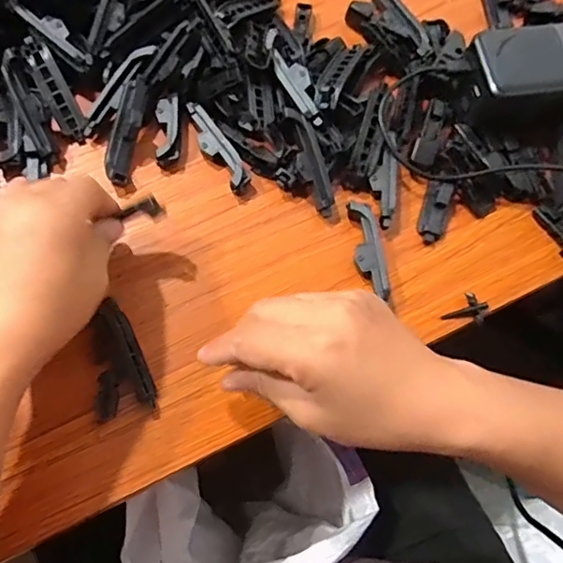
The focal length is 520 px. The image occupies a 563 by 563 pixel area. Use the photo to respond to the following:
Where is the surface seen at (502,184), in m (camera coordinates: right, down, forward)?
(0.149, -0.065, 0.389)

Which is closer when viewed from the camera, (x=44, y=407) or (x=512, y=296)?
(x=44, y=407)

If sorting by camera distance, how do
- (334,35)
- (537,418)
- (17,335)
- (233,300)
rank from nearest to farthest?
(17,335) < (537,418) < (233,300) < (334,35)

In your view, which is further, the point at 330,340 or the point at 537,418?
the point at 537,418

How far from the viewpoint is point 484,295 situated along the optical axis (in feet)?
1.216

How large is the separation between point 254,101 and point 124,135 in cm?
9.0

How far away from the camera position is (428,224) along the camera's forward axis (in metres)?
0.373

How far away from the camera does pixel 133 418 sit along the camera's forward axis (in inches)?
11.92

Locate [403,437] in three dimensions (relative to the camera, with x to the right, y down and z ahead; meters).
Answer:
(0.054, 0.072, 0.244)

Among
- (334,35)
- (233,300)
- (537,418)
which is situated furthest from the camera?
(334,35)

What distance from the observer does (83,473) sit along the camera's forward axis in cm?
28.8

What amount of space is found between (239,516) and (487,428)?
38.4 centimetres

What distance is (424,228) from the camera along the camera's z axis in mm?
372

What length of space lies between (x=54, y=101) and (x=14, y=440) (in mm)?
231

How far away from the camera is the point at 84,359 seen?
1.006 ft

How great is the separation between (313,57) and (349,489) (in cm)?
34.6

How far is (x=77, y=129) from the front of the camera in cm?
35.9

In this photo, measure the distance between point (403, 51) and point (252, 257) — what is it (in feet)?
0.648

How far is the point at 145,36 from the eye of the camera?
0.376 m

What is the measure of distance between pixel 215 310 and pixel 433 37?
276mm

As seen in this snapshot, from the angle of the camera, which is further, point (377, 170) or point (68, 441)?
point (377, 170)

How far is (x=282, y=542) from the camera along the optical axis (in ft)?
1.455

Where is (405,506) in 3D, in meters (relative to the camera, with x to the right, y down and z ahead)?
(0.109, 0.203, 0.474)
